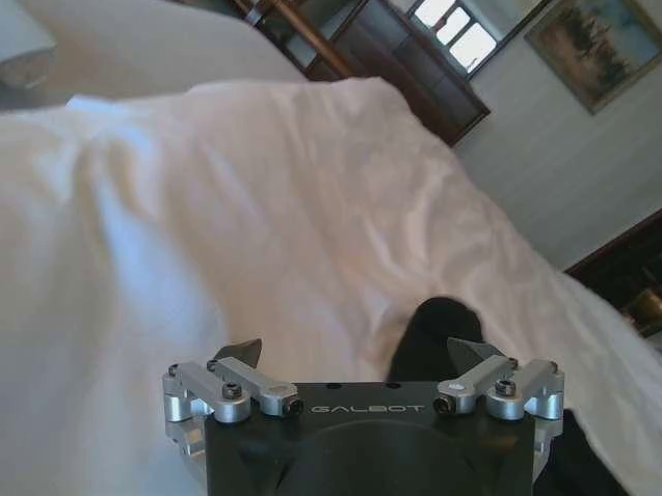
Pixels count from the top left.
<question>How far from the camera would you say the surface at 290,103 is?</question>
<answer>0.42m.</answer>
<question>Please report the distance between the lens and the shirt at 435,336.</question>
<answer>0.32m.</answer>
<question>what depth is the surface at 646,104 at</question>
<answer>2.88m.</answer>
